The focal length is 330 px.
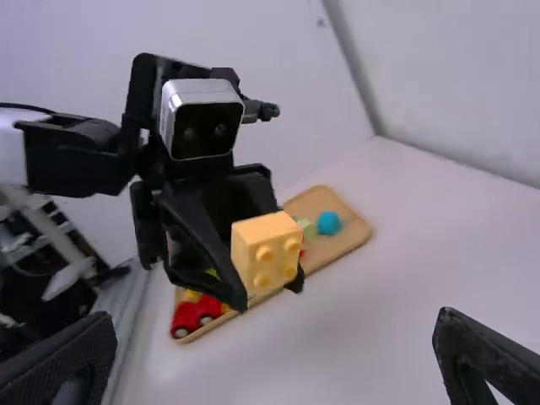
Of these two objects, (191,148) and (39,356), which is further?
(191,148)

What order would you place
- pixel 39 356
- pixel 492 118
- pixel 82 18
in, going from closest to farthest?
pixel 39 356 → pixel 492 118 → pixel 82 18

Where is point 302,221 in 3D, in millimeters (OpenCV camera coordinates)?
(57, 27, 606)

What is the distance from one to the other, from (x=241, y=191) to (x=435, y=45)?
47.1cm

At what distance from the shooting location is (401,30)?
0.582 m

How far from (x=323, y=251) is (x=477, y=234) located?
225 mm

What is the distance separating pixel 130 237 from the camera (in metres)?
0.858

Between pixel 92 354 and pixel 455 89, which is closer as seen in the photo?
pixel 92 354

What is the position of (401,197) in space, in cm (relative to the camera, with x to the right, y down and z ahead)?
(22.9, -1.7, 58.3)

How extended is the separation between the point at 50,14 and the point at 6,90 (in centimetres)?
17.4

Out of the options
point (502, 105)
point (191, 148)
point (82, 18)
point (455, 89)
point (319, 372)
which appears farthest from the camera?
point (82, 18)

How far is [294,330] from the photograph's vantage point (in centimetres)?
44.5

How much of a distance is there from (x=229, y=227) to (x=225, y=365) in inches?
11.45

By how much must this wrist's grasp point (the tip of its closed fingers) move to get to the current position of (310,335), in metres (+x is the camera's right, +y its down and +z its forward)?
(0.049, 0.131, 0.330)

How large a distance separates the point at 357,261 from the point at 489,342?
0.440 metres

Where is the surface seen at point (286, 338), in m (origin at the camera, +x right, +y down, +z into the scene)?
(0.020, 0.176, 0.439)

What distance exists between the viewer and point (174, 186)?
0.695 ft

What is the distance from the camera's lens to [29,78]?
65.9cm

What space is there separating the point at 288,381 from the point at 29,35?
2.520ft

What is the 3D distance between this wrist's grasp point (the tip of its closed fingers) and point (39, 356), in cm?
5.6

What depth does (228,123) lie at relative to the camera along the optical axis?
20.4 cm

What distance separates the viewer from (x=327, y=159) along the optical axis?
2.860 feet

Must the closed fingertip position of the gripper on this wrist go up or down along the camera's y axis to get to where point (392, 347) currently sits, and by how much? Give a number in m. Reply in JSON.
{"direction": "down", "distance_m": 0.117}

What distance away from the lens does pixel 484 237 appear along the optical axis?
0.419 meters

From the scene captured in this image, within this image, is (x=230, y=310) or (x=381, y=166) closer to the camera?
(x=230, y=310)

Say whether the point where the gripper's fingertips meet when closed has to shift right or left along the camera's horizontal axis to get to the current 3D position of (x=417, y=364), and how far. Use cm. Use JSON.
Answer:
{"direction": "right", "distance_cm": 14.5}

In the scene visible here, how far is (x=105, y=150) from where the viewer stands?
0.875 ft
